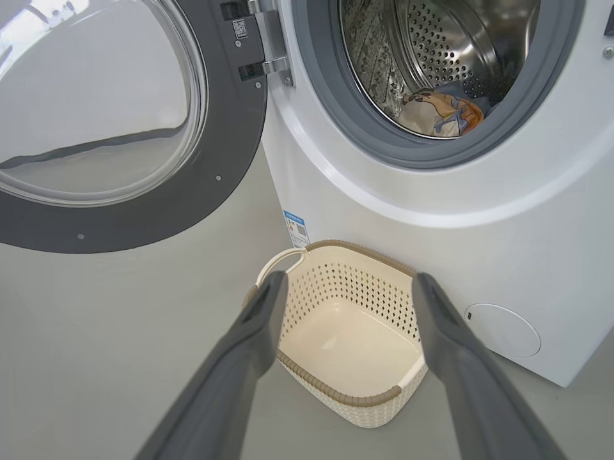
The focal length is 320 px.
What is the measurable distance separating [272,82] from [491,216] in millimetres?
351

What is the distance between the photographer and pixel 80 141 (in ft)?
1.335

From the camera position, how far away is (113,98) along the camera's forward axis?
392 mm

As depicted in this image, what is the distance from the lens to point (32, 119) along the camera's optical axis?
37.1 centimetres

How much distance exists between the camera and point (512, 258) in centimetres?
33.1

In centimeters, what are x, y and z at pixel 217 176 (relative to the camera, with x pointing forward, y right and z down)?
(49.9, -13.7, -8.3)

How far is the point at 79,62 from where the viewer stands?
358 millimetres

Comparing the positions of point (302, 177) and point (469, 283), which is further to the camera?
point (302, 177)

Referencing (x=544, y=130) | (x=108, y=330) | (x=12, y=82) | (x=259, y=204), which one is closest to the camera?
(x=544, y=130)

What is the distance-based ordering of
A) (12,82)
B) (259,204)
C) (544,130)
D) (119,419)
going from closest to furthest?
(544,130), (12,82), (119,419), (259,204)

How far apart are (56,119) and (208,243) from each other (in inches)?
18.53

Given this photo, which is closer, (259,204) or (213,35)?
(213,35)

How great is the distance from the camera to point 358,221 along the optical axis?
50.7cm

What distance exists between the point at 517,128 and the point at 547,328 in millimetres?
239

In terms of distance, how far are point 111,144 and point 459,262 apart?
47.3cm

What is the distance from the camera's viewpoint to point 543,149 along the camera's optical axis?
269mm

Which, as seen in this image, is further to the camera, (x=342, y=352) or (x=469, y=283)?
(x=342, y=352)

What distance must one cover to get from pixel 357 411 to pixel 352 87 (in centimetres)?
42.3

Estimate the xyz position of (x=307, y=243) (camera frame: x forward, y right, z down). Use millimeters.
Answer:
(681, 2, 28)

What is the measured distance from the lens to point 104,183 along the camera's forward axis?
0.447 meters

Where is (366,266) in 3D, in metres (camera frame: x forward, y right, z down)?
(0.524, 0.101, 0.061)

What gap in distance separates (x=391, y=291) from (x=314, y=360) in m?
0.168

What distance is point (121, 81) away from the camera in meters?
0.384
